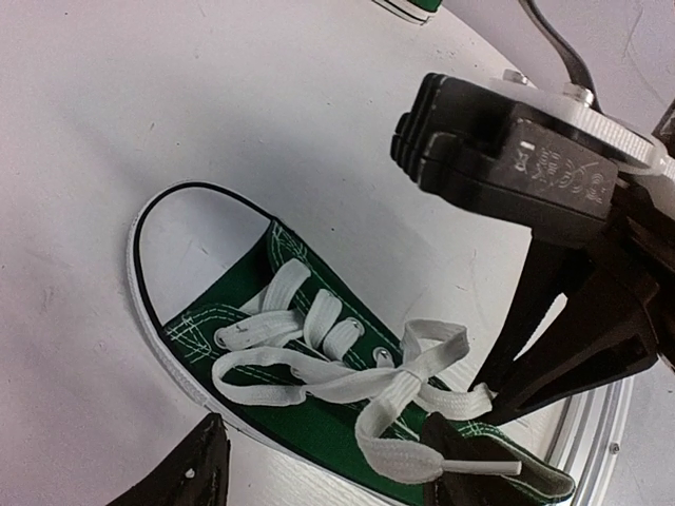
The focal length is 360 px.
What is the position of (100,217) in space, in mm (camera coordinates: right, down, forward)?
(-129, -16, 175)

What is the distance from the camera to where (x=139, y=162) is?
0.643 ft

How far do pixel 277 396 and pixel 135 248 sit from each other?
9.1 cm

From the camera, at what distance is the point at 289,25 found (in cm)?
29.8

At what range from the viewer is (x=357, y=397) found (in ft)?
0.39

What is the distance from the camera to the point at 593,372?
92 millimetres

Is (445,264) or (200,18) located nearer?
(445,264)

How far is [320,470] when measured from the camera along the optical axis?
16.3 cm

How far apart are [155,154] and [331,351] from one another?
0.530ft

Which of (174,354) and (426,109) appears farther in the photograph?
(174,354)

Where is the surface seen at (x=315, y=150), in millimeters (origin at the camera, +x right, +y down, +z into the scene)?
(-9, -67, 244)

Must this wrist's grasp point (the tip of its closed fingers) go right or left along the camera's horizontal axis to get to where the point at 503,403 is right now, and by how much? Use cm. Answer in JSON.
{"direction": "right", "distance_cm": 6.5}

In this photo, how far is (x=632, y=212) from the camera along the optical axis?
0.287 feet

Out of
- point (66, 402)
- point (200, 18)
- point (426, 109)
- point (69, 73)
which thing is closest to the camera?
point (426, 109)

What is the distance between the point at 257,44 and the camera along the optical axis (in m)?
0.27

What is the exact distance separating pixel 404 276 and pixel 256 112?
153 millimetres

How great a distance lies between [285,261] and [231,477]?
0.11 metres

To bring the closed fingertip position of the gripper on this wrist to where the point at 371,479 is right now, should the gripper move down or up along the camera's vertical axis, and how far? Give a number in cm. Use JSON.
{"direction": "down", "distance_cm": 5.7}

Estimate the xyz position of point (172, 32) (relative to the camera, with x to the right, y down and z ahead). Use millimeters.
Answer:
(-133, -182, 248)

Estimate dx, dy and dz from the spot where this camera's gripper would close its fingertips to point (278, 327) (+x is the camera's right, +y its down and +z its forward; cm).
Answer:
(-1.9, -2.1, 4.0)

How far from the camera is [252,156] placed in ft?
0.74

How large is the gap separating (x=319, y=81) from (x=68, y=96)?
0.20 metres

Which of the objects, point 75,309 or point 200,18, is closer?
point 75,309

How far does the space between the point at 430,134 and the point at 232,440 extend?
163mm

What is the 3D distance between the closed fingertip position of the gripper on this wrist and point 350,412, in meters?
0.06

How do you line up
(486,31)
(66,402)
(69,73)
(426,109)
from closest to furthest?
1. (426,109)
2. (66,402)
3. (69,73)
4. (486,31)

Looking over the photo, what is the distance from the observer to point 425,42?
1.218ft
